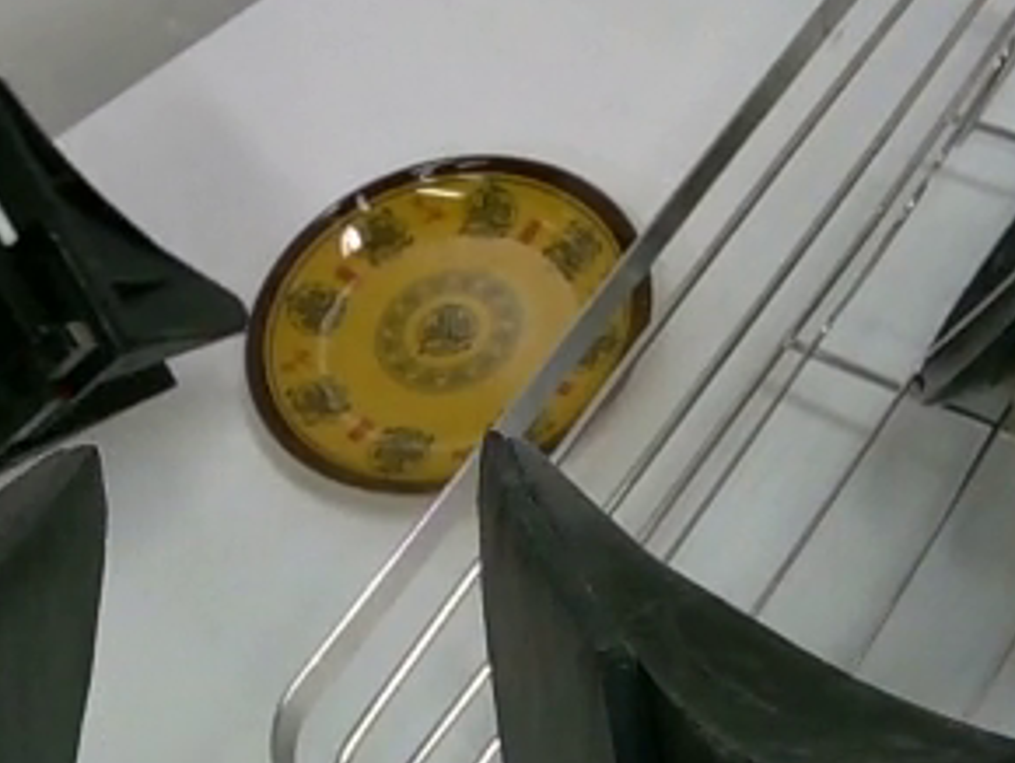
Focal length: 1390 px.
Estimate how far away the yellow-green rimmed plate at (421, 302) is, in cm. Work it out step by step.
Physical span ≈ 14.6 cm
Edges: (294, 456), (532, 161)
Apparent span = √((532 - 294)² + (456 - 161)²) = 379 px
Distance from the camera = focal length × physical span / apparent span = 1390 × 14.6 / 379 = 53.5 cm
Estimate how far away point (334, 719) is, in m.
0.435
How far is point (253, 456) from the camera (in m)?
0.506
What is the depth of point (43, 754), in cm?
11.8
